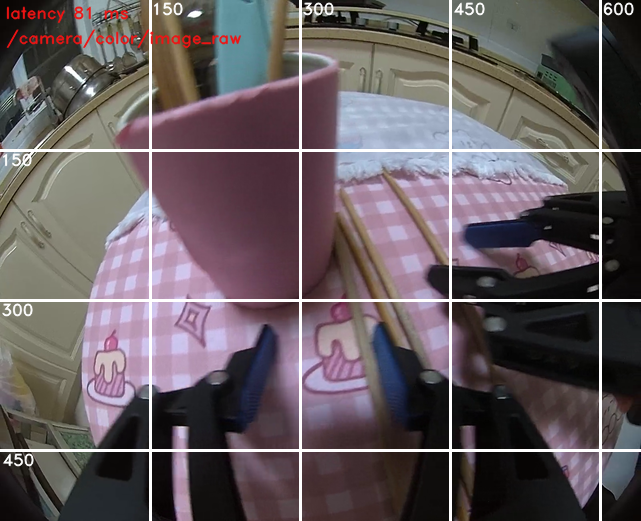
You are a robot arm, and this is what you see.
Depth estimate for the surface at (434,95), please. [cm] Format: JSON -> {"estimate_cm": 51.8}
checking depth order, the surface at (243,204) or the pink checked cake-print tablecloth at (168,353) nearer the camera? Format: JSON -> {"estimate": "surface at (243,204)"}
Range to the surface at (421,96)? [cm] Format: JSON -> {"estimate_cm": 53.8}
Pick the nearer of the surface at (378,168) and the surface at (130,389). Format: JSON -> {"estimate": "surface at (130,389)"}
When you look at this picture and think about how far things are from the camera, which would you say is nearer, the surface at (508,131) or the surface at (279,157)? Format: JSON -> {"estimate": "surface at (279,157)"}
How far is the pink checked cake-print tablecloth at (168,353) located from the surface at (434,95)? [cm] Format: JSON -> {"estimate_cm": 78.2}
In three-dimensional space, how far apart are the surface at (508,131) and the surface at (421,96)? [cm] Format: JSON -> {"estimate_cm": 27.9}
